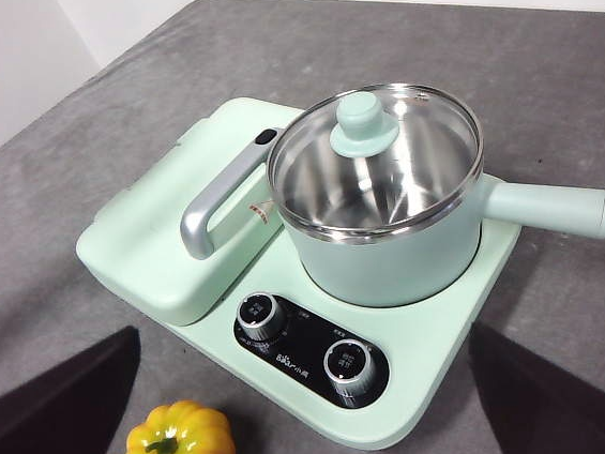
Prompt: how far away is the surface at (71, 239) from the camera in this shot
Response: I'd say 0.612 metres.

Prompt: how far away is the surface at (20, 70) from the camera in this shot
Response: I'd say 1.367 metres.

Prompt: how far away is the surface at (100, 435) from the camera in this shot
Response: I'd say 0.104 metres.

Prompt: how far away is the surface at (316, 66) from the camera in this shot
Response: I'd say 0.725 metres.

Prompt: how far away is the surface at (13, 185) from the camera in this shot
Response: I'd say 0.729 metres.

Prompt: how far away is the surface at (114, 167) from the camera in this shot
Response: I'd say 0.691 metres.

